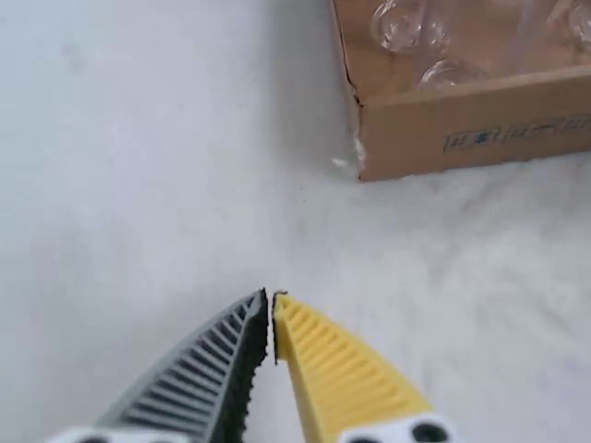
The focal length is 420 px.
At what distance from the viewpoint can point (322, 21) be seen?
22.8cm

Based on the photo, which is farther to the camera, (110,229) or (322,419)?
(110,229)

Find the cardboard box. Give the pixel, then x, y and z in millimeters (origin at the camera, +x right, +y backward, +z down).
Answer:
[462,128], at (60, -153, -35)

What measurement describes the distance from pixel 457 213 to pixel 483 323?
45 millimetres

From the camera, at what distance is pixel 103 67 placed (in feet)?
0.78

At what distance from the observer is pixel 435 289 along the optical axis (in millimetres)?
163

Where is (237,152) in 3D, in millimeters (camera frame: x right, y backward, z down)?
(-28, -201, -34)

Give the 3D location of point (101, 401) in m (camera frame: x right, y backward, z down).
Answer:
(-0.076, -0.163, 0.069)

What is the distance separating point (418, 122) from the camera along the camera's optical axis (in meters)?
0.15

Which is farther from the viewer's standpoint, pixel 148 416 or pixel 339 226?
pixel 339 226

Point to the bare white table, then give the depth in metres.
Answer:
(139, 185), 0.201 metres

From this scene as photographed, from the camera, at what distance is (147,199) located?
19.8cm

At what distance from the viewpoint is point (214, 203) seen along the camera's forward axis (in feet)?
0.63

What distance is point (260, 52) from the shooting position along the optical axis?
0.741ft

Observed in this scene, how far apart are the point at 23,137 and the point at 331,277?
7.20 inches

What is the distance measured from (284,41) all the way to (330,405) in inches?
7.68

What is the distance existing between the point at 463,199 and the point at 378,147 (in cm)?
4.6

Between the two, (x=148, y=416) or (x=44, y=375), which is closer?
(x=148, y=416)

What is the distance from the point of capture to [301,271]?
0.17m
